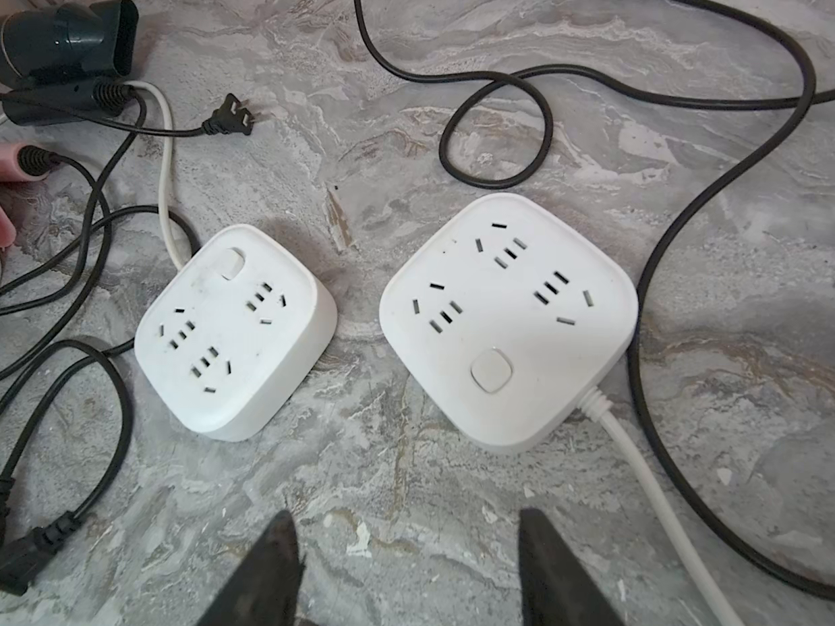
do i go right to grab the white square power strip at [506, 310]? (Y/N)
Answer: Y
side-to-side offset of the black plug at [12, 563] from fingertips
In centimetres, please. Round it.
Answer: Left 21cm
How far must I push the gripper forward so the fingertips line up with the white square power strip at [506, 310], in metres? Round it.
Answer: Around 0.12m
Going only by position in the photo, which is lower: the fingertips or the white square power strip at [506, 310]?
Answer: The fingertips
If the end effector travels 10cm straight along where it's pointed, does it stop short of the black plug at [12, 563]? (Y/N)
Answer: N
